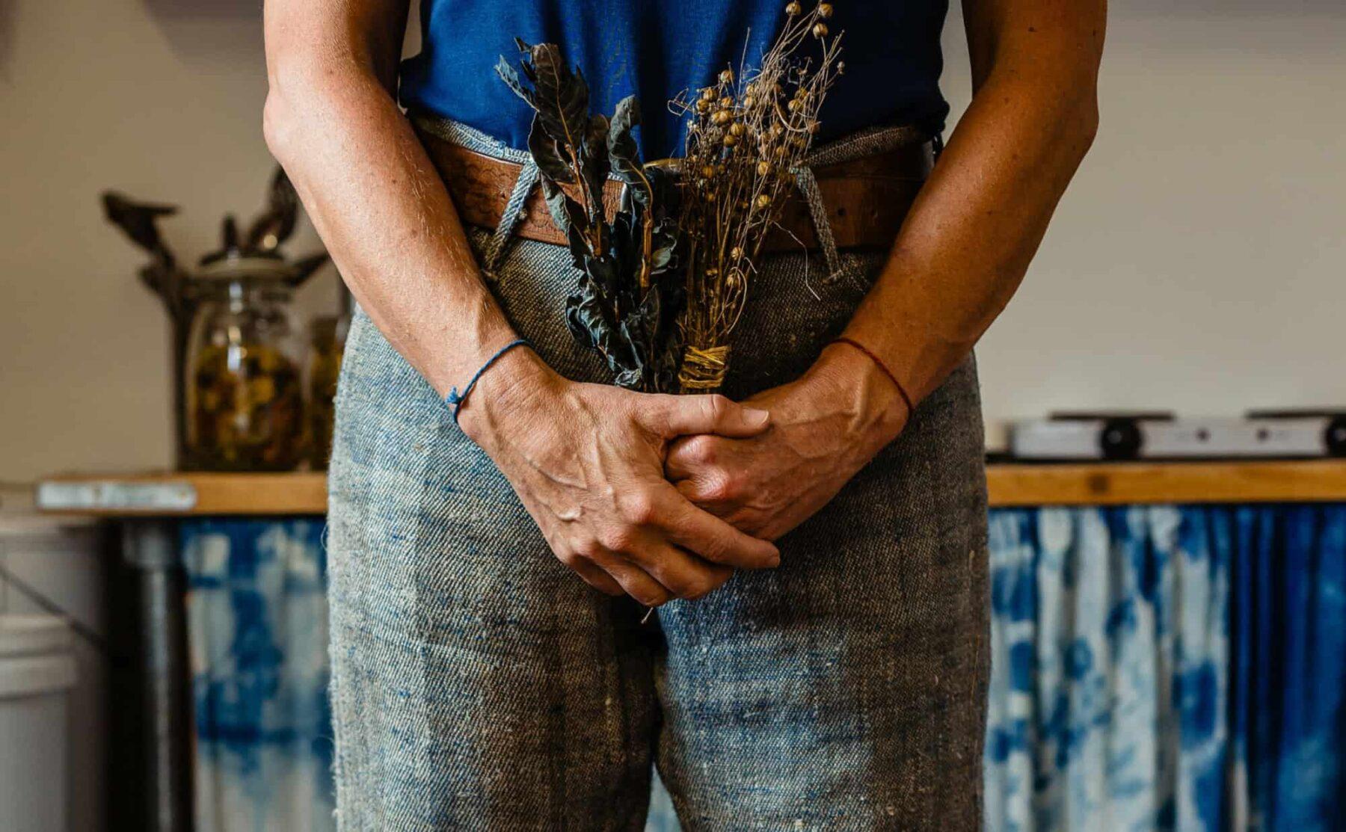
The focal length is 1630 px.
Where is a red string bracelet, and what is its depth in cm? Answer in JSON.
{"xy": [882, 368], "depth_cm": 88.9}
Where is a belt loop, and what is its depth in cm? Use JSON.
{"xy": [511, 217], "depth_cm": 91.3}
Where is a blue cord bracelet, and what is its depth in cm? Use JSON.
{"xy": [471, 384], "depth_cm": 86.3}
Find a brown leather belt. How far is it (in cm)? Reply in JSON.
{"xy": [843, 191], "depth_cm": 92.3}
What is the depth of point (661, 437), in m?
0.848
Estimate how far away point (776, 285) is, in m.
0.914
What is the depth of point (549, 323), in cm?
90.7
